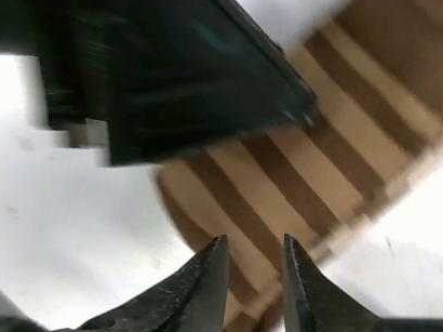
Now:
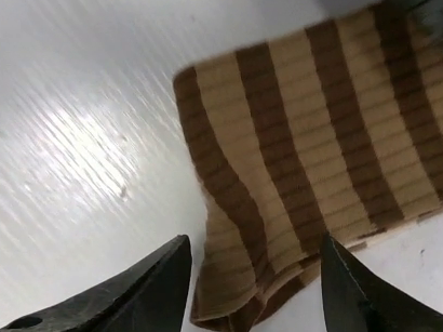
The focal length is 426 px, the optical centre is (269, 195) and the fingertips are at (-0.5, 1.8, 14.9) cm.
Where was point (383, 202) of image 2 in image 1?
[316, 211]
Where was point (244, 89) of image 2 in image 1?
[200, 180]
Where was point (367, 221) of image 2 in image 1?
[310, 230]
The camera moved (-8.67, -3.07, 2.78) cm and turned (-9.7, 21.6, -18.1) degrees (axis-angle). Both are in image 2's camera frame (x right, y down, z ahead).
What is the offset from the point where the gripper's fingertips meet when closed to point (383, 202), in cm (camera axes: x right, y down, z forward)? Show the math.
Same point in image 1: (316, 211)
Lens distortion: small
With the camera's turn undone = (316, 211) rotated by (9.7, -21.6, 18.1) degrees = (159, 126)
Shift in x = 159 - 383 = -224 px
Pixels from centre = 159 - 269 = -110 px
Depth = (focal length · move right - pixels from centre · move ahead) / shift = (426 · (-8.67) - (-110) · 2.78) / (-224) = (-3693.42 - (-305.8)) / (-224) = -3387.62 / (-224) = 15.1 cm
Right of the camera = (x - centre x) · depth / focal length = (383 - 269) · 15.1 / 426 = 4.0 cm
Down from the camera = (y - centre y) · depth / focal length = (202 - 195) · 15.1 / 426 = 0.2 cm
From the fingertips = (right, down, depth) - fingertips = (4.0, 0.2, 15.1) - (-0.5, 1.8, 14.9) = (4.5, -1.6, 0.2) cm
Between the fingers? maybe
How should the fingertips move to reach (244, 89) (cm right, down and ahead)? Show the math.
Same point in image 1: (200, 180)
Lens distortion: small
With the camera's turn undone = (200, 180) rotated by (9.7, -21.6, 18.1) degrees = (36, 46)
Shift in x = 36 - 244 = -208 px
Pixels from centre = 36 - 269 = -233 px
Depth = (focal length · move right - pixels from centre · move ahead) / shift = (426 · (-8.67) - (-233) · 2.78) / (-208) = (-3693.42 - (-647.74)) / (-208) = -3045.68 / (-208) = 14.6 cm
Right of the camera = (x - centre x) · depth / focal length = (244 - 269) · 14.6 / 426 = -0.9 cm
Down from the camera = (y - centre y) · depth / focal length = (89 - 195) · 14.6 / 426 = -3.6 cm
From the fingertips = (right, down, depth) - fingertips = (-0.9, -3.6, 14.6) - (-0.5, 1.8, 14.9) = (-0.4, -5.4, -0.3) cm
Between the fingers? no
